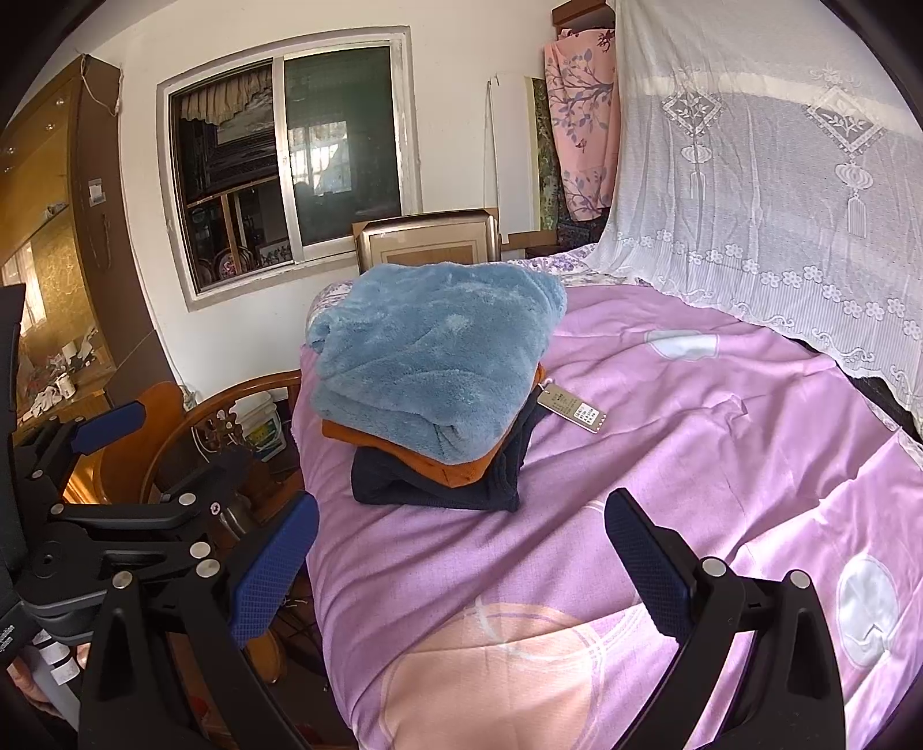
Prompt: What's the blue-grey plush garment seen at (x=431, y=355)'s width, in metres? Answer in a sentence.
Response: The blue-grey plush garment seen at (x=431, y=355) is roughly 0.180 metres across.

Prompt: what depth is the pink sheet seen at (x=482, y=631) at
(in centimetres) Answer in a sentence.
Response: The distance from the camera to the pink sheet seen at (x=482, y=631) is 20.9 centimetres.

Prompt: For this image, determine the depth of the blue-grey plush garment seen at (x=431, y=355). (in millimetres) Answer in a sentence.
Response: Looking through the camera, the blue-grey plush garment seen at (x=431, y=355) is about 265 millimetres away.

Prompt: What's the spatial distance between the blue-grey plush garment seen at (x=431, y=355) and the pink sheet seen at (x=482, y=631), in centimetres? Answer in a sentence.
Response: Measured in 3D, the distance from the blue-grey plush garment seen at (x=431, y=355) to the pink sheet seen at (x=482, y=631) is 20.7 centimetres.

